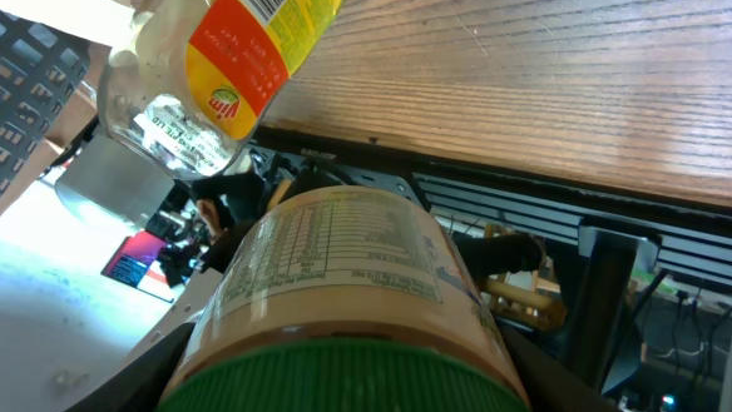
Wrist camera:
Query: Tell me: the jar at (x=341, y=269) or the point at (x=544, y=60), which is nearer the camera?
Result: jar at (x=341, y=269)
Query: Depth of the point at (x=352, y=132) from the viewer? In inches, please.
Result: 14.3
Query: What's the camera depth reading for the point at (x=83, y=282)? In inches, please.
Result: 151.1
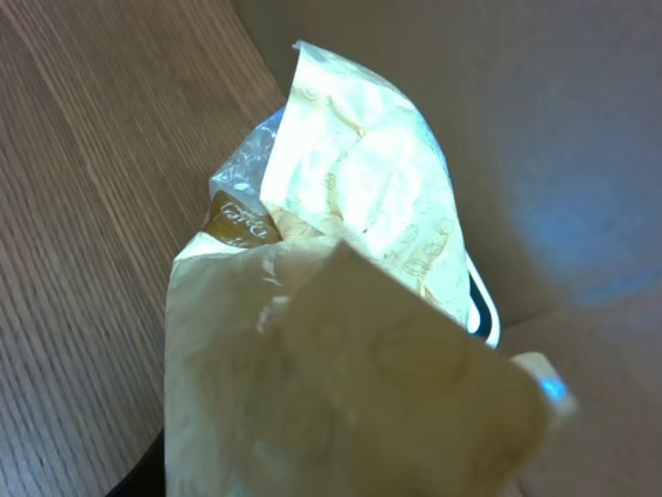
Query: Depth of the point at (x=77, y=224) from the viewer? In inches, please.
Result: 9.4
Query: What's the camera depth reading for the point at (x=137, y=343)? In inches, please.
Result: 8.9
